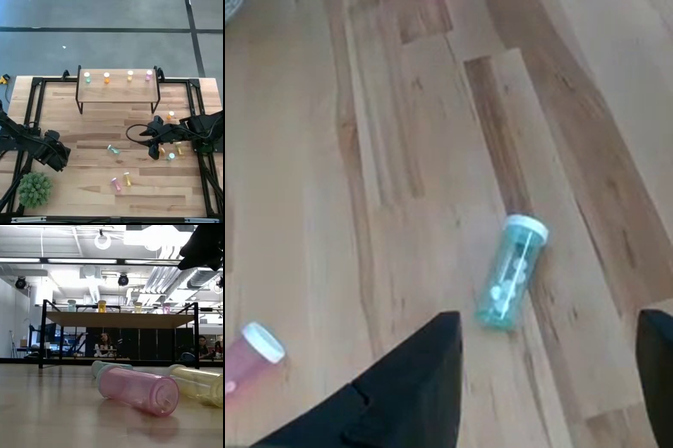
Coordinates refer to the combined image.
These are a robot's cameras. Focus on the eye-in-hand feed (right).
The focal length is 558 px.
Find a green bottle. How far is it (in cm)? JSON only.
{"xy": [511, 270], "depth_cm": 31.9}
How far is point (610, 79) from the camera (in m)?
0.40
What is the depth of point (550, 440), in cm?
28.0
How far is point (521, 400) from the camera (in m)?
0.29
